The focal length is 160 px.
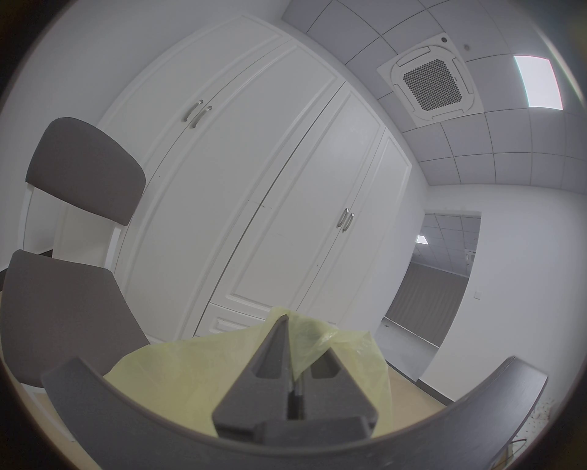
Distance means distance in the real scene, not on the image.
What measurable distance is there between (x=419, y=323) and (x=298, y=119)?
722.6 cm

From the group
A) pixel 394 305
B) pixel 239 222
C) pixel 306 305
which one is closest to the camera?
pixel 239 222

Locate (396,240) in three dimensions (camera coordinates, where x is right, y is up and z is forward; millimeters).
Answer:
(1408, -66, 1936)

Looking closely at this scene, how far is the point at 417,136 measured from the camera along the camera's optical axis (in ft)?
5.344

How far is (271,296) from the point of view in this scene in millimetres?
673

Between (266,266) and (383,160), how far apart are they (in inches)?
36.15

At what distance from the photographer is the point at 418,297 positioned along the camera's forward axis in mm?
4971

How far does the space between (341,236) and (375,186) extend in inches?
14.98

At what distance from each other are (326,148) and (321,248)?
1.554ft

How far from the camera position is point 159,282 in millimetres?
474

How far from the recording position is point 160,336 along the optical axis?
0.485 meters

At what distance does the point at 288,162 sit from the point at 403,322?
7.130 metres

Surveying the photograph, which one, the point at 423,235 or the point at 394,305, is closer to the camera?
the point at 423,235

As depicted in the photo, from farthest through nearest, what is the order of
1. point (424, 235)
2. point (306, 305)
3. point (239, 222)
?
1. point (424, 235)
2. point (306, 305)
3. point (239, 222)

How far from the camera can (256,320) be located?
65.4 centimetres

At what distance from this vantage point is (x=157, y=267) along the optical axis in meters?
0.467

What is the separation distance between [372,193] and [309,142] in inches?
18.39

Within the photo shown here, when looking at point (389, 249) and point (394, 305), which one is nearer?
point (389, 249)

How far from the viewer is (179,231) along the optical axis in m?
0.490

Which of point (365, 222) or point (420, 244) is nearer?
point (365, 222)

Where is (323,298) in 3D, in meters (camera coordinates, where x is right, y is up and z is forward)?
(0.159, -0.330, 0.798)

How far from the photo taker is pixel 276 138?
0.580 meters

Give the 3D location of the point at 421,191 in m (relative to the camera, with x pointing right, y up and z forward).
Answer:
(2.124, 0.741, 2.124)
